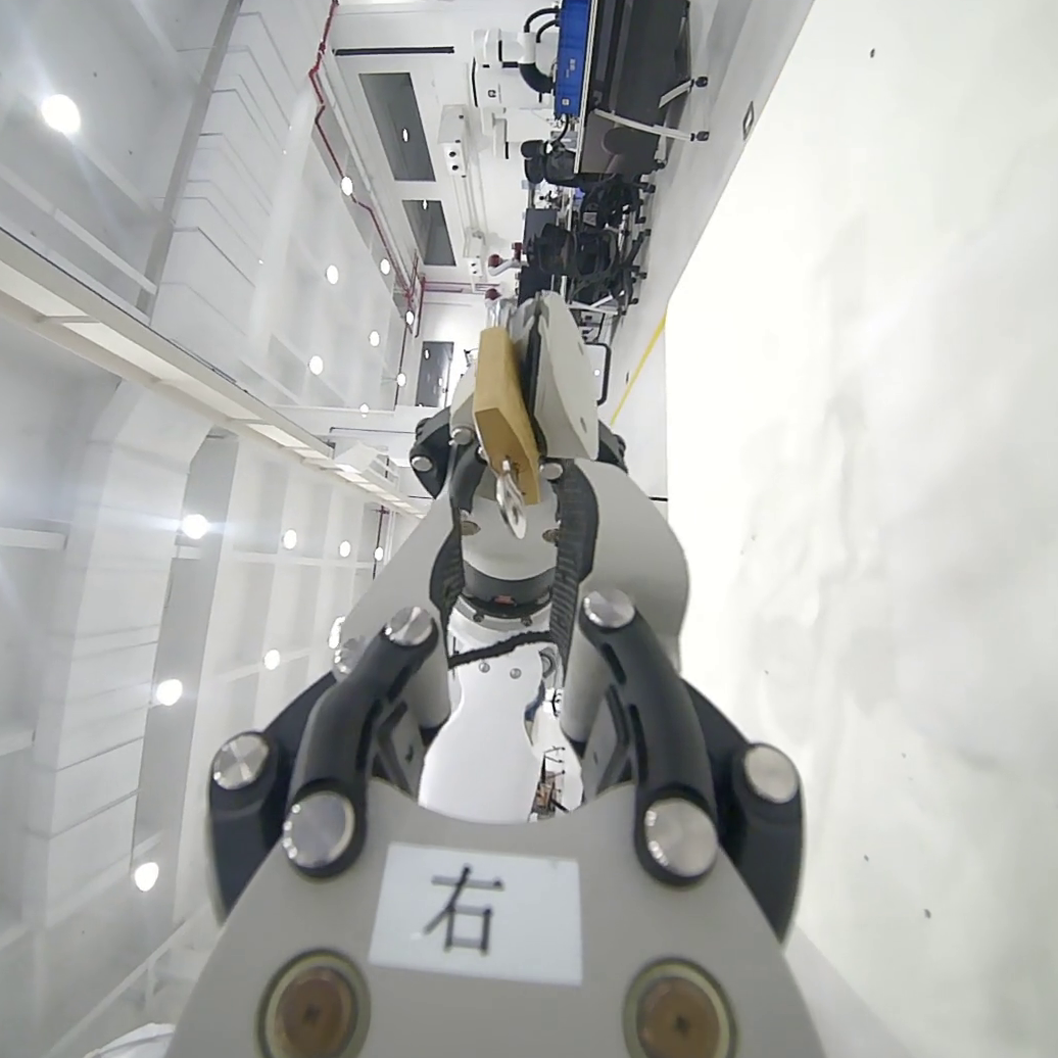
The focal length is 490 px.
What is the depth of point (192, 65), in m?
3.21
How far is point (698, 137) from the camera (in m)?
2.66
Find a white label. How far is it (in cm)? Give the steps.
Position in the image: (450, 911)
Edge pixels: (378, 904), (580, 924)
Size in the image = √((580 − 378)² + (924 − 904)²) = 203 px
True size ≈ 2.2 cm
Depth = focal length × true size ÷ size in the image = 490 × 2.2 ÷ 203 = 5.3 cm
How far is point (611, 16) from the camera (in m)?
2.37
